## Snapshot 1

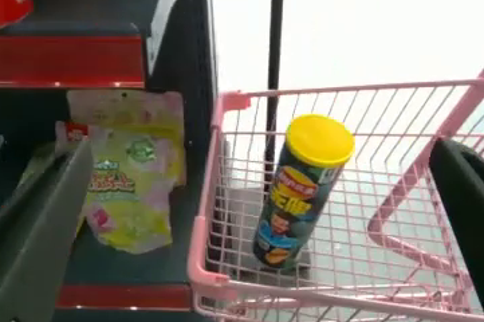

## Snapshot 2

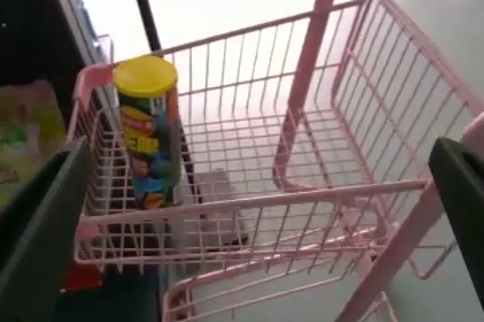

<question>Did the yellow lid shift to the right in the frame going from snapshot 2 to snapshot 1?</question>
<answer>Yes</answer>
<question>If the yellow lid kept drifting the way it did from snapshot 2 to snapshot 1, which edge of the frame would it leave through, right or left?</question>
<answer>Right</answer>
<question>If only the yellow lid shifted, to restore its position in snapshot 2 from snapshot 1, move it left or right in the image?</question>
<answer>Left</answer>
